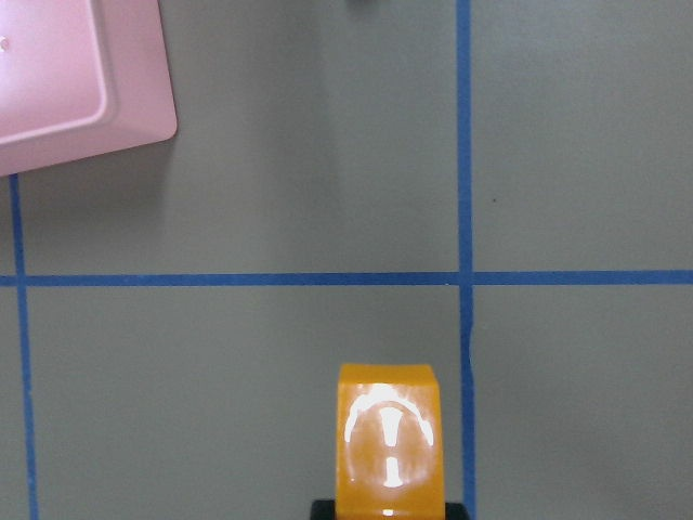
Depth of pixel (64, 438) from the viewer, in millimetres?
approx. 452 millimetres
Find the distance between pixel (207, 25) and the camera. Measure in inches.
approx. 15.9 inches
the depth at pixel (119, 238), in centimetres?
approx. 43.1 centimetres
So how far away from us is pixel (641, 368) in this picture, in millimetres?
approx. 350 millimetres
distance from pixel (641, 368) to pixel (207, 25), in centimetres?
approx. 41.9 centimetres
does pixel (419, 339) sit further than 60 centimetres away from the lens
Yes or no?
no
